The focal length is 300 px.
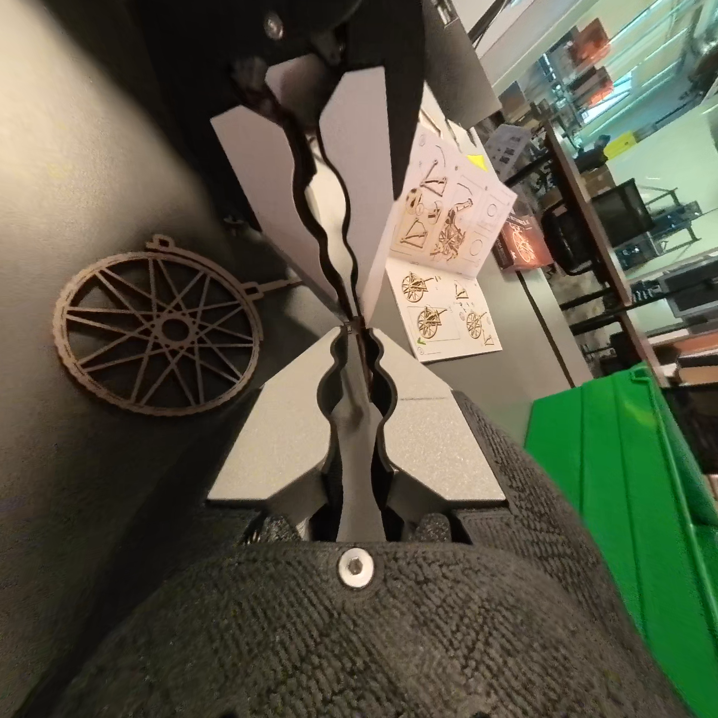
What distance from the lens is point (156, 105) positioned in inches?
5.70

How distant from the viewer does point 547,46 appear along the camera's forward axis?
3784mm

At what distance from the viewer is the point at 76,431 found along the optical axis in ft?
0.300

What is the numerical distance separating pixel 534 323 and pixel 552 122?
6573mm

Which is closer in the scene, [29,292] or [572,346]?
[29,292]

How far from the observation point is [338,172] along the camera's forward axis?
116mm

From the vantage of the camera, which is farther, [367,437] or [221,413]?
[367,437]

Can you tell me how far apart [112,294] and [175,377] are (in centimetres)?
3.6

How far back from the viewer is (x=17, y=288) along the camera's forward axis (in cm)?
9.3

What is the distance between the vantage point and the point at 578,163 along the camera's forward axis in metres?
4.568

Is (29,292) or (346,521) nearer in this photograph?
(29,292)

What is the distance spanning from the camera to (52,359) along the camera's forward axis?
0.093 metres

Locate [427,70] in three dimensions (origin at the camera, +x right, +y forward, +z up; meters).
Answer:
(0.122, 0.537, 0.515)

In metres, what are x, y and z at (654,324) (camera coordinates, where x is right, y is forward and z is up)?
(4.762, 4.847, 0.551)

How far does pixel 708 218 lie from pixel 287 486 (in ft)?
22.885

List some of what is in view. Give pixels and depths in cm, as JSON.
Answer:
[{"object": "dark kit box", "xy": [520, 241], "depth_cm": 46.6}, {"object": "wooden spoked wheel", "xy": [155, 410], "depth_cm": 10.3}, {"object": "green plastic bin", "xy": [621, 485], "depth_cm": 19.7}, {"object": "open instruction booklet", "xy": [447, 310], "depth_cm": 27.1}]

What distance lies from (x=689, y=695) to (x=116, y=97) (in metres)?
0.336

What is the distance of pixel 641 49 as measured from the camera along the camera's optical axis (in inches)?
176.75
